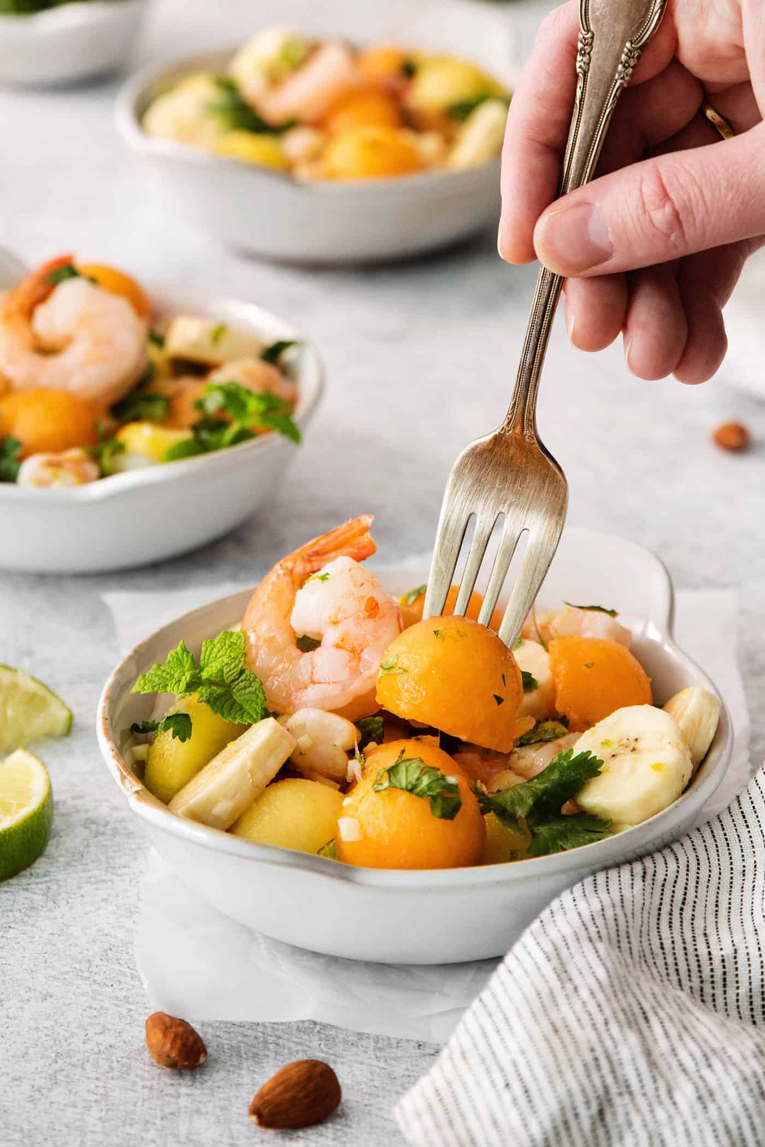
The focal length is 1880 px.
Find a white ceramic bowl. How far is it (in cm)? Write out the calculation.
Location: (414, 896)
Endpoints: (184, 882), (708, 685)
Span in the image = sqrt((708 - 184)^2 + (882 - 685)^2) = 560 px
Real span: about 11.1 cm
Distance = focal length * real span / span in the image = 1880 * 11.1 / 560 = 37.3 cm
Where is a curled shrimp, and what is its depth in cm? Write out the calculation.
Location: (325, 622)
Endpoints: (306, 707), (341, 525)
Span in the image = sqrt((341 - 306)^2 + (707 - 525)^2) = 185 px
Real span: about 4.0 cm
Distance = focal length * real span / span in the image = 1880 * 4.0 / 185 = 40.6 cm
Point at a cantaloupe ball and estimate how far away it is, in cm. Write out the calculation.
Location: (453, 680)
Endpoints: (388, 647), (516, 714)
Span in the image = sqrt((516 - 388)^2 + (714 - 647)^2) = 144 px
Real span: about 3.0 cm
Distance = focal length * real span / span in the image = 1880 * 3.0 / 144 = 39.2 cm
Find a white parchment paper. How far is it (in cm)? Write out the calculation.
Location: (334, 985)
Endpoints: (151, 994), (737, 678)
Span in the image = sqrt((737 - 151)^2 + (994 - 678)^2) = 666 px
Real span: about 13.9 cm
Distance = focal length * real span / span in the image = 1880 * 13.9 / 666 = 39.2 cm
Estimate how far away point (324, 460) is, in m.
0.628
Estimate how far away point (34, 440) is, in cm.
53.7
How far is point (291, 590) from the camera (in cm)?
42.6
